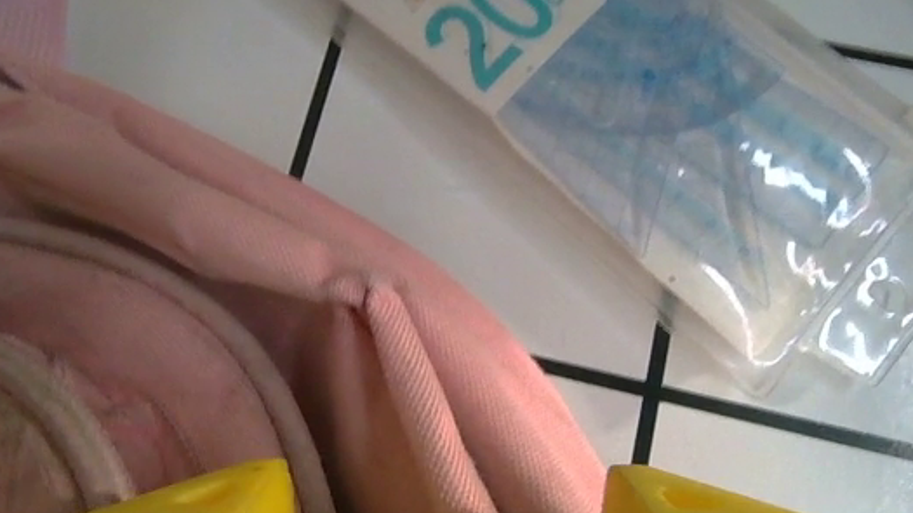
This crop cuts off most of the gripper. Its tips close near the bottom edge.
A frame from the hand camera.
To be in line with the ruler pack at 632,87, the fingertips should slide 4.9 centimetres to the right.
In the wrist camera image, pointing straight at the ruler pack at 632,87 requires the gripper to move up.
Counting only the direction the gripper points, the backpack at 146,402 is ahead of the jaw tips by 2.5 centimetres.
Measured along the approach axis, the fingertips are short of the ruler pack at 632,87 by 11.0 centimetres.
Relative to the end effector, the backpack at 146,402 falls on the left.
